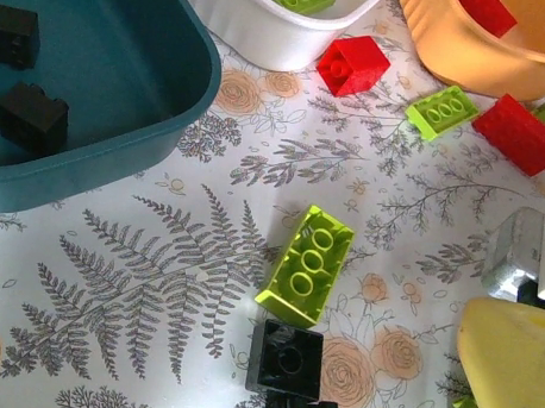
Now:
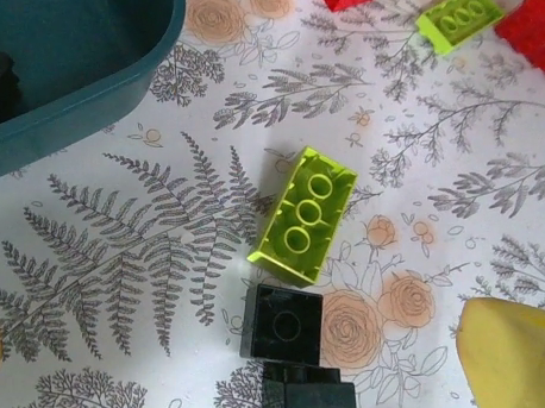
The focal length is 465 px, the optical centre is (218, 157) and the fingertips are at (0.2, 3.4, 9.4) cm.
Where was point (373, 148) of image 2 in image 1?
[367, 214]
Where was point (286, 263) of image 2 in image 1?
[291, 303]
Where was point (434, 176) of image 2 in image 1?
[421, 244]
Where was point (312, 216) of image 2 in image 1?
[315, 265]
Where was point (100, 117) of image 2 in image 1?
[133, 162]
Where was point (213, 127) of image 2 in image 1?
[229, 183]
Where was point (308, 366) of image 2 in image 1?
[309, 400]
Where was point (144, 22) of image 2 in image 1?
[181, 86]
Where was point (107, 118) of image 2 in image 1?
[139, 165]
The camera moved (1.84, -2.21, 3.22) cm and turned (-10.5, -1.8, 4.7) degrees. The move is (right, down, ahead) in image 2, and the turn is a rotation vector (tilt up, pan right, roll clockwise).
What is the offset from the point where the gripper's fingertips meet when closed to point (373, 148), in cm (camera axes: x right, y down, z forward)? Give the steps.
Match in image 1: (367, 214)
Lens distortion: small
Corrected for the turn = (367, 214) rotated by (10.5, 1.8, -4.7) degrees = (383, 116)
Parallax in y = 116 - 148 = -32 px
Pixels from centre = 116 - 157 = -41 px
Depth = (focal length · move down - pixels from centre · move ahead) / parallax = (465 · (-2.21) - (-41) · 3.22) / (-32) = (-1027.65 - (-132.02)) / (-32) = -895.63 / (-32) = 28.0 cm
Right of the camera = (x - centre x) · depth / focal length = (373 - 218) · 28.0 / 465 = 9.3 cm
Down from the camera = (y - centre y) · depth / focal length = (148 - 157) · 28.0 / 465 = -0.5 cm
From the fingertips = (right, down, depth) - fingertips = (9.3, -0.5, 28.0) - (0.2, 3.4, 9.4) = (9.1, -3.9, 18.6) cm
Between the fingers? no
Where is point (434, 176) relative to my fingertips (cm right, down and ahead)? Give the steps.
Match in image 1: (421, 244)
Lens distortion: small
Corrected for the turn = (421, 244) rotated by (10.5, 1.8, -4.7) degrees = (439, 141)
Parallax in y = 141 - 176 = -35 px
Pixels from centre = 141 - 157 = -16 px
Depth = (focal length · move down - pixels from centre · move ahead) / parallax = (465 · (-2.21) - (-16) · 3.22) / (-35) = (-1027.65 - (-51.52)) / (-35) = -976.13 / (-35) = 27.9 cm
Right of the camera = (x - centre x) · depth / focal length = (434 - 218) · 27.9 / 465 = 13.0 cm
Down from the camera = (y - centre y) · depth / focal length = (176 - 157) · 27.9 / 465 = 1.1 cm
From the fingertips = (right, down, depth) - fingertips = (13.0, 1.1, 27.9) - (0.2, 3.4, 9.4) = (12.8, -2.3, 18.5) cm
Between the fingers? no
